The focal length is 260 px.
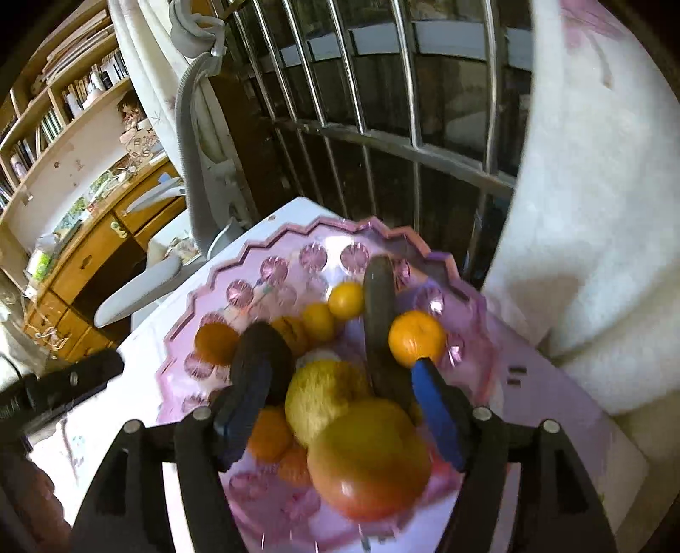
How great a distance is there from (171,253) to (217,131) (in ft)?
1.344

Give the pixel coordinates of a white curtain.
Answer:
(595, 213)

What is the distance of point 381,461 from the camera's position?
9.4 cm

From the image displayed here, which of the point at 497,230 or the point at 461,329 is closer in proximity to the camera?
the point at 461,329

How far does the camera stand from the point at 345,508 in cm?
8.7

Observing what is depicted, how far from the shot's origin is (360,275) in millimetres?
250

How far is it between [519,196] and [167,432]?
22.0 cm

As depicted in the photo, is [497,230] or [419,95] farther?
[497,230]

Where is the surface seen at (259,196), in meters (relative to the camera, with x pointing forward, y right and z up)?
(0.831, -0.285, 0.335)

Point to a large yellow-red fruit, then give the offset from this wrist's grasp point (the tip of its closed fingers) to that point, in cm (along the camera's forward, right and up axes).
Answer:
[370, 464], offset (-3.6, 1.1, -3.7)

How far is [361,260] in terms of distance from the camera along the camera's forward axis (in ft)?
0.808

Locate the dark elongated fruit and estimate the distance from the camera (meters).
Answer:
(381, 323), 0.203 meters

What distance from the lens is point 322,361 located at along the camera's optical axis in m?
0.184

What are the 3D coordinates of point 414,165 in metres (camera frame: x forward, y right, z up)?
(0.358, 0.112, 0.196)

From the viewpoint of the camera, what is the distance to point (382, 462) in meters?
0.094

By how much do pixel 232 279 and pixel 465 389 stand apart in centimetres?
23.2

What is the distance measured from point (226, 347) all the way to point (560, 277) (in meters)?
0.265

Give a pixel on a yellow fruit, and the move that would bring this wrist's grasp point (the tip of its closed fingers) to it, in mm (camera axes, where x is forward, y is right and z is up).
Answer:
[319,396], offset (28, -15, -30)

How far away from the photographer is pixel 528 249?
146 mm

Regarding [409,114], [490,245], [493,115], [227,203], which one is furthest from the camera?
[227,203]

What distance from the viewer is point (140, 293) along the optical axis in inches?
14.09
